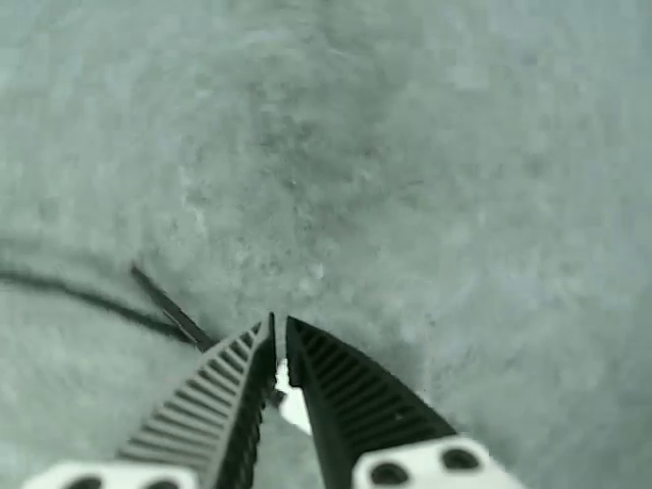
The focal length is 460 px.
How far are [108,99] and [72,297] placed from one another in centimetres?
5.9

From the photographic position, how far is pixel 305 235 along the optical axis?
146 mm

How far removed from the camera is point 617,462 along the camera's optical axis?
0.588 ft

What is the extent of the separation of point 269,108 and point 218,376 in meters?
0.079

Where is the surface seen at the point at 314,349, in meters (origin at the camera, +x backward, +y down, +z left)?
(-0.106, 0.025, 0.000)

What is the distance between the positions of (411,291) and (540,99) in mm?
74

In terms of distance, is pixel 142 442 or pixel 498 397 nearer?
pixel 142 442

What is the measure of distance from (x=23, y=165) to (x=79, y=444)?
89 mm

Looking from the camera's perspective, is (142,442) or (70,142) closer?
(142,442)

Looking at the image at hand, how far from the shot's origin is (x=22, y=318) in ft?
0.455

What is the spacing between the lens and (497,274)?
0.158 meters

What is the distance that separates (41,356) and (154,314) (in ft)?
0.118

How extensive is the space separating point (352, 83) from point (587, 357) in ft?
0.419

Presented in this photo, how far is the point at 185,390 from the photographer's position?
91 millimetres

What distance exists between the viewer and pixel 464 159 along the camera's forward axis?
0.487ft

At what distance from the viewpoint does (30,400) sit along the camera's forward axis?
144mm

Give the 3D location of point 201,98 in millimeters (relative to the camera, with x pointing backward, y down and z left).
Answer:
(-133, -41, 33)

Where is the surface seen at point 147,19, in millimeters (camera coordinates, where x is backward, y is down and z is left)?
(-127, -60, 46)

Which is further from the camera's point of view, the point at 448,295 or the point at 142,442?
the point at 448,295

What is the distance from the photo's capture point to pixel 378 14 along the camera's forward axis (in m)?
0.136

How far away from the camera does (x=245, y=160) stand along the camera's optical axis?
138 millimetres
